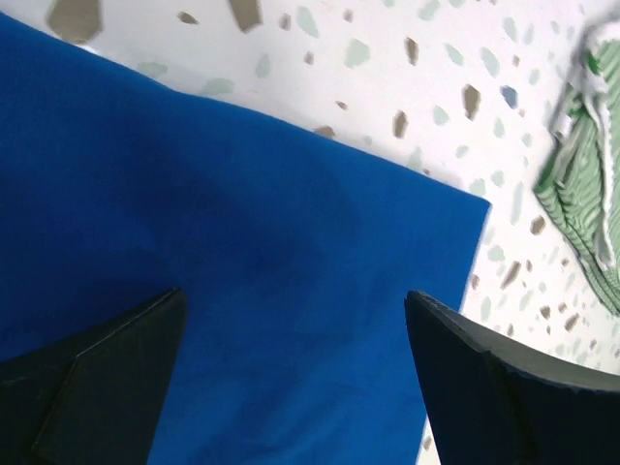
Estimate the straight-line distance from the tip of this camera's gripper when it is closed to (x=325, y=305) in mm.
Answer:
33

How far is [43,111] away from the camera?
0.358ft

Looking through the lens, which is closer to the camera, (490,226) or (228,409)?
(228,409)

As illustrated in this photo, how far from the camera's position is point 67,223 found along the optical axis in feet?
0.39

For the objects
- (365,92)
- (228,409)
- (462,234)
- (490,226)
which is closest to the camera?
(228,409)

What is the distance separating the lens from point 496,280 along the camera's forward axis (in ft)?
0.93

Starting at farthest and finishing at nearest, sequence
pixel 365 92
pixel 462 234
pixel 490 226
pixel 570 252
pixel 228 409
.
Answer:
pixel 570 252
pixel 490 226
pixel 462 234
pixel 365 92
pixel 228 409

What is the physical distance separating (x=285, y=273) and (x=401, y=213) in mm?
69

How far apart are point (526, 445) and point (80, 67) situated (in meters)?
0.15

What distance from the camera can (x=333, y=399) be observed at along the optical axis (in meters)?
0.19

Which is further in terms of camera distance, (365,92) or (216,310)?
(365,92)

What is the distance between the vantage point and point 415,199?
19.5 centimetres

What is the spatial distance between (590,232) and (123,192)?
1.205 ft

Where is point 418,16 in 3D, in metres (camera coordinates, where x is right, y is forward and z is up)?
(0.053, 0.194, 0.114)

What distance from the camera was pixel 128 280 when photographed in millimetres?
130

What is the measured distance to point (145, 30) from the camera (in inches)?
5.32

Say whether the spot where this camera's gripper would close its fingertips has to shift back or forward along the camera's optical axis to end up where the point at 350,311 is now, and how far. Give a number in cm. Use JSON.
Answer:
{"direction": "forward", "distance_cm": 3.8}

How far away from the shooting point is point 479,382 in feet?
0.28

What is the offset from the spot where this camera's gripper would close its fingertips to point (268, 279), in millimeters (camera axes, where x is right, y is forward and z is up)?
(-12, 11, 6)

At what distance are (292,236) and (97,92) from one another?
0.281ft

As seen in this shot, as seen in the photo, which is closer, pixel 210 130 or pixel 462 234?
pixel 210 130

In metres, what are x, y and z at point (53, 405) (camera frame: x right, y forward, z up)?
(-0.050, 0.071, -0.032)

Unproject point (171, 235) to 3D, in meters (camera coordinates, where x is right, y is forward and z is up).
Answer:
(-0.052, 0.136, 0.000)

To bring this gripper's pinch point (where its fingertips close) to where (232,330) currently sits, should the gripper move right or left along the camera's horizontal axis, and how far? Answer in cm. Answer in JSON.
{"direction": "left", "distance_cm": 2.6}

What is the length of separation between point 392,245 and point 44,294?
14.6cm

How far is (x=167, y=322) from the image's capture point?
126mm
